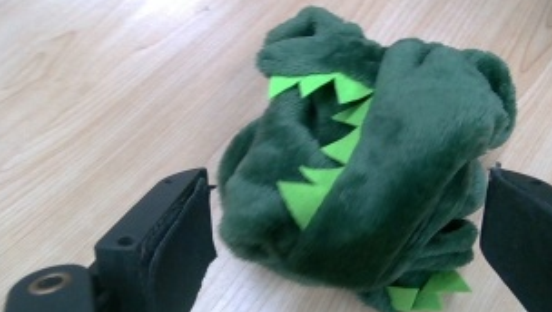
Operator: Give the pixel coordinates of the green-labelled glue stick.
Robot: no green-labelled glue stick in view
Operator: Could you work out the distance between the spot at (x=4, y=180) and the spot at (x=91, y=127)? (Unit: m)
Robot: 0.057 m
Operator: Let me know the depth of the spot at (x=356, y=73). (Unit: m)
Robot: 0.157 m
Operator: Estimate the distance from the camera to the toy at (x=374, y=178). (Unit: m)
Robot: 0.124 m
